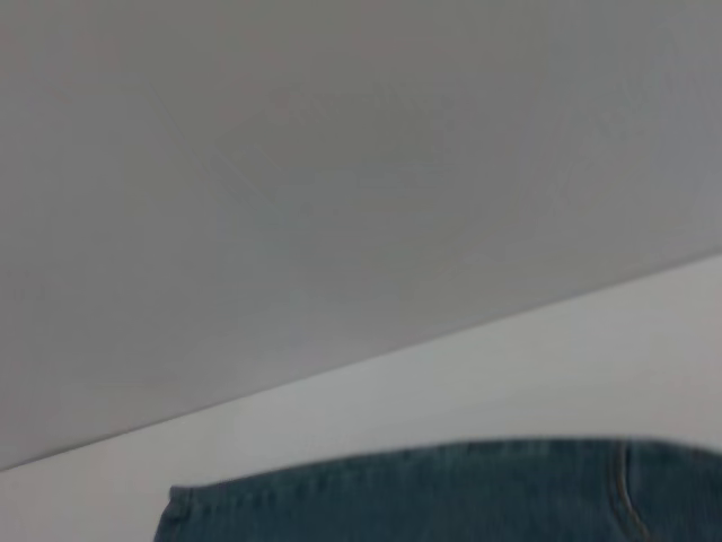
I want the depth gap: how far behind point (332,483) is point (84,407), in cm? 18.6cm.
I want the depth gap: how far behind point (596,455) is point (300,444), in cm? 17.4cm.
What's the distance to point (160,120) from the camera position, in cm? 37.4cm.
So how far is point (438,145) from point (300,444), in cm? 29.1cm.
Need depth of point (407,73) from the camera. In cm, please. 33.4cm.
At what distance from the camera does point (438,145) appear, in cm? 36.6cm.
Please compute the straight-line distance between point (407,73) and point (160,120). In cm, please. 13.9cm.
